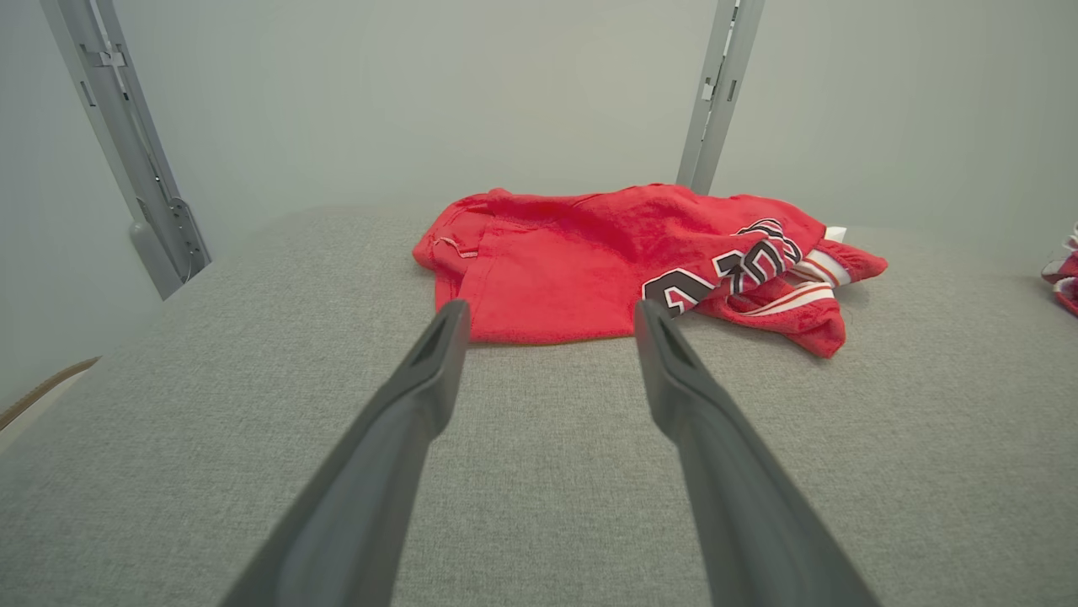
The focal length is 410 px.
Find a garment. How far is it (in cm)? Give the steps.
Location: (590, 260)
Edge pixels: (414, 257), (877, 276)
Size in the image = sqrt((877 - 414)**2 + (276 - 257)**2) = 463 px
Actual size ~ 38.1 cm
Depth = focal length * actual size / size in the image = 410 * 38.1 / 463 = 33.7 cm
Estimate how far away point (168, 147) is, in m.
0.723
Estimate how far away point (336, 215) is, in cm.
47.0
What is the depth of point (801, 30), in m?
0.672
